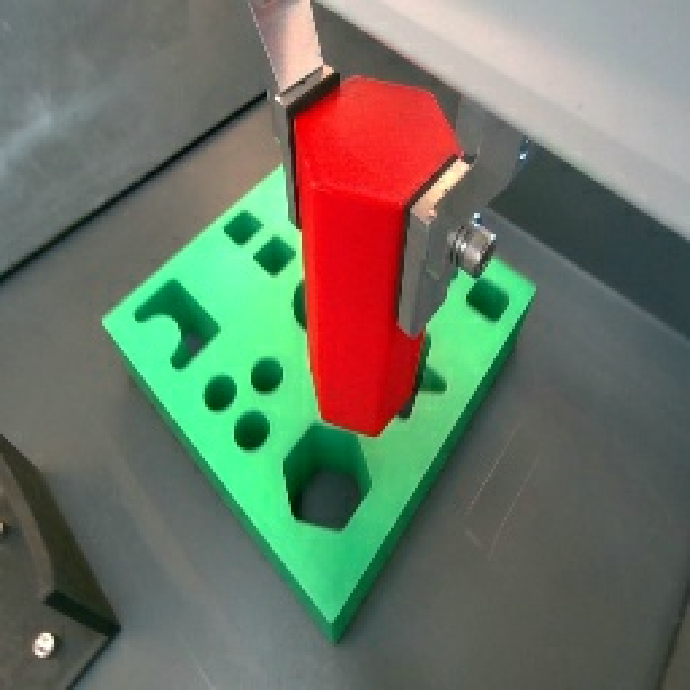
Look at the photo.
Is it pixel 157,84 or pixel 332,599 that's closer to the camera? Answer in JSON.
Answer:
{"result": "pixel 332,599"}
Pixel 233,192 vs pixel 685,440: how much deeper into the scene is the first? [cm] Answer in JSON.
Answer:
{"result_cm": 14}
Give the depth of pixel 198,219 relative to the camera. [cm] Answer in JSON.
Answer:
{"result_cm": 43}
From where the camera sits, does pixel 287,421 lie nearer than pixel 49,340? Answer in JSON.
Answer:
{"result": true}
Give me the direct distance from pixel 287,421 to pixel 198,219. [cm] Answer in JSON.
Answer:
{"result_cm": 24}
